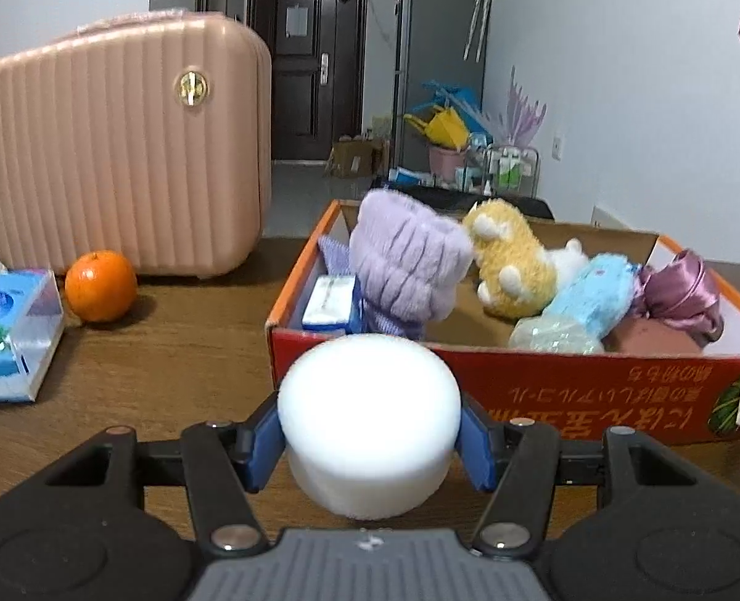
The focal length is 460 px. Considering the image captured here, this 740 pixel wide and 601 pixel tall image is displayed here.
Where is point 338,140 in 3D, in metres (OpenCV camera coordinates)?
(-0.309, -1.578, 4.358)

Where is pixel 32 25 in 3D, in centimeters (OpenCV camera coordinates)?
(-205.5, -164.8, 184.6)

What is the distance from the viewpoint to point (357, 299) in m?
0.242

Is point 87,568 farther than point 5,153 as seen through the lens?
No

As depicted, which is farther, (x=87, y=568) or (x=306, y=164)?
(x=306, y=164)

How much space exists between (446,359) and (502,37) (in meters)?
2.615

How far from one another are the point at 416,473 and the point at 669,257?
377 mm

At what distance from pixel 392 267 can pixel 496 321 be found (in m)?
0.151

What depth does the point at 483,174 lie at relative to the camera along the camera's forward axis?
6.338 ft

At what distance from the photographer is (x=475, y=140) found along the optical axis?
7.059ft

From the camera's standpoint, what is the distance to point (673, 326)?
0.974ft

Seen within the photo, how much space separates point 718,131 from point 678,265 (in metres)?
0.819

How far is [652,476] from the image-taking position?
0.082m

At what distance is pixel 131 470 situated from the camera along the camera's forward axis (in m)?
0.080

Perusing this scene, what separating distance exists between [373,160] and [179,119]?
12.557 ft

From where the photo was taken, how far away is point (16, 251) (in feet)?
1.196

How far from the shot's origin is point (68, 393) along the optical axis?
0.256 metres

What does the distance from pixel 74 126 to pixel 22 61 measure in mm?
92

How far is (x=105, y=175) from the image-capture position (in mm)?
342

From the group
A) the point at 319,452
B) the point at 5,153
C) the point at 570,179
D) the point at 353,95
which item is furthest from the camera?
the point at 353,95

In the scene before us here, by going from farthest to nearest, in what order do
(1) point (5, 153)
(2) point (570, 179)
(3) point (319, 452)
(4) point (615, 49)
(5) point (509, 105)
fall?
(5) point (509, 105) > (2) point (570, 179) > (4) point (615, 49) > (1) point (5, 153) > (3) point (319, 452)

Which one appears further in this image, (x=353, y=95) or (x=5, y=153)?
(x=353, y=95)

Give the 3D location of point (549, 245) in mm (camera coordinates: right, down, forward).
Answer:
(164, -50, 399)
